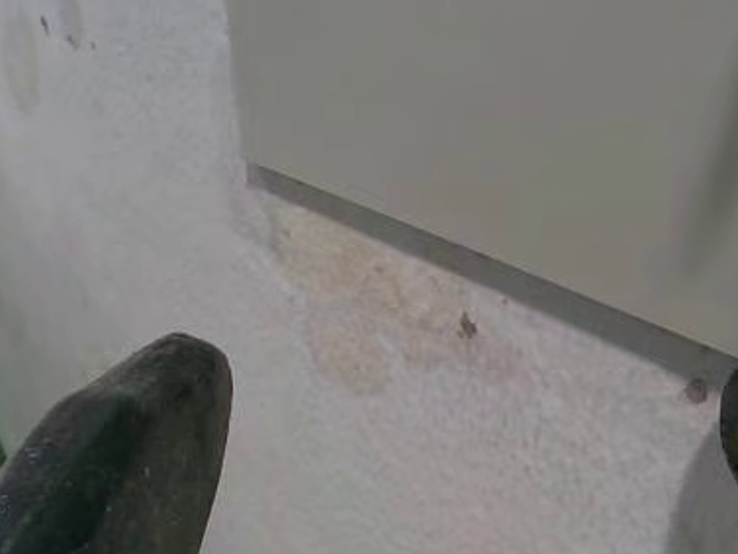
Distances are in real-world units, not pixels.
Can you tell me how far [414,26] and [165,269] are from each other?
18.6 cm

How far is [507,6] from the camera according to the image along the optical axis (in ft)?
0.410

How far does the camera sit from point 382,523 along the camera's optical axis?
21.0 cm

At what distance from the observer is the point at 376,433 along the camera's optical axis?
0.658 ft

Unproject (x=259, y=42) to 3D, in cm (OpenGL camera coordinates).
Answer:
(-2.6, 5.6, -19.6)

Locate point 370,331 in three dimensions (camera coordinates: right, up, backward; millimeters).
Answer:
(1, -13, -190)

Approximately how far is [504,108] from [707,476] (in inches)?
2.61

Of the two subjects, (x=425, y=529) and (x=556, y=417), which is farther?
(x=425, y=529)

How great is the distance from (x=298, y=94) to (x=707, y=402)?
4.60 inches

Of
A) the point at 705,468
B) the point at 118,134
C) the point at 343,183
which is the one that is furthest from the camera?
the point at 118,134

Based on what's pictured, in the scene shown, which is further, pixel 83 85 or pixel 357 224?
pixel 83 85

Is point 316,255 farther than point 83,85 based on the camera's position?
No

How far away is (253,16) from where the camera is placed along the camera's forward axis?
19.6cm

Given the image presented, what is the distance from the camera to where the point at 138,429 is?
73mm

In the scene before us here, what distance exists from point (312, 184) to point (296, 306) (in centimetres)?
4.0

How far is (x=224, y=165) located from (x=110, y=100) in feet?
0.318

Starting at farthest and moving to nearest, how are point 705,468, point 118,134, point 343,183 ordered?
point 118,134 → point 343,183 → point 705,468

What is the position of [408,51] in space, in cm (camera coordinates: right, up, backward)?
(0.7, 4.1, -14.9)

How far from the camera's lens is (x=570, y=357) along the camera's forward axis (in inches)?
5.28

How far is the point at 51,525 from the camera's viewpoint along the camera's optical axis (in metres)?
0.061

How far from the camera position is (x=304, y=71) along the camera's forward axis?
0.183 metres

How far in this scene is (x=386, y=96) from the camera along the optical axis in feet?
0.521

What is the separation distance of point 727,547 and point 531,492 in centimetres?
4.4
